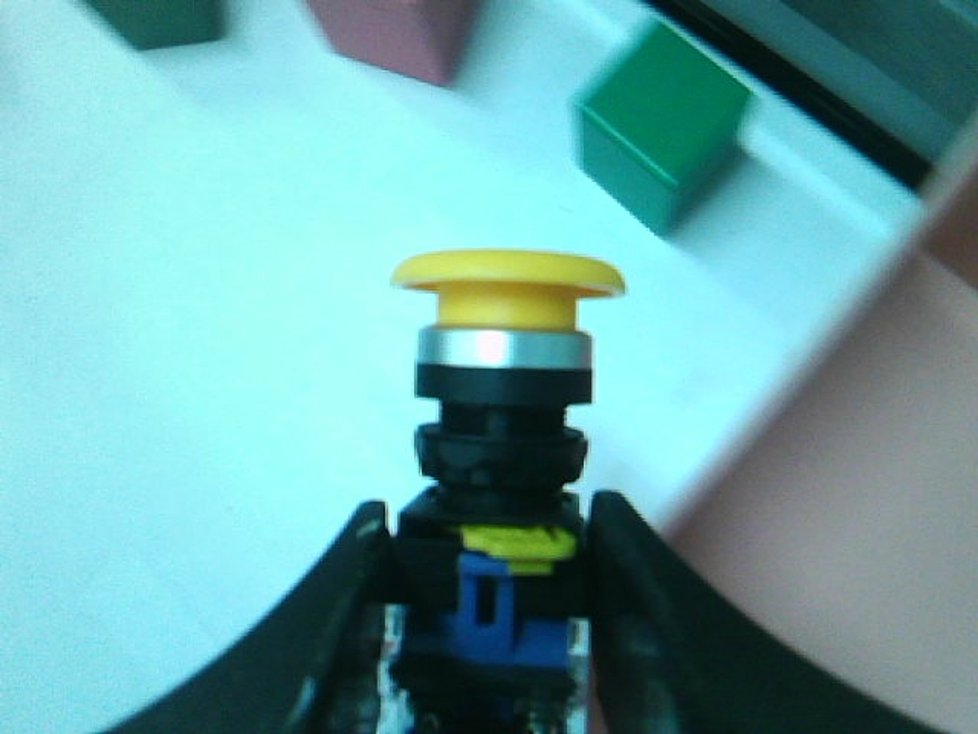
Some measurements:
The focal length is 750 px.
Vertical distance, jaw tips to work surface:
19 cm
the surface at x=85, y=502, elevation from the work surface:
0 cm
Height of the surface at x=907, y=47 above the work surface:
5 cm
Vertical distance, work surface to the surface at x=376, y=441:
0 cm
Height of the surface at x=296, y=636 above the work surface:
23 cm
